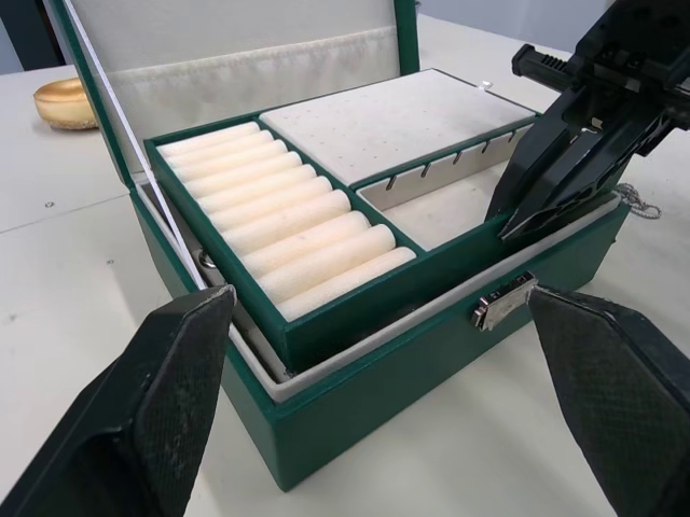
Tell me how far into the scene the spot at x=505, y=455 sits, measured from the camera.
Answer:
The camera is 18.0 cm from the spot at x=505, y=455.
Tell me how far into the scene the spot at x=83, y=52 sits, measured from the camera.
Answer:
The camera is 21.0 cm from the spot at x=83, y=52.
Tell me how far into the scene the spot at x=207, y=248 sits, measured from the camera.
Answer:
The camera is 18.7 cm from the spot at x=207, y=248.
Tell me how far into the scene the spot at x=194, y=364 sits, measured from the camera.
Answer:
The camera is 7.4 cm from the spot at x=194, y=364.
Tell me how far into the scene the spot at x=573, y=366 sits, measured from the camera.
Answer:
The camera is 8.3 cm from the spot at x=573, y=366.
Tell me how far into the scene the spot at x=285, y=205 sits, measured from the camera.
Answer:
The camera is 19.4 cm from the spot at x=285, y=205.
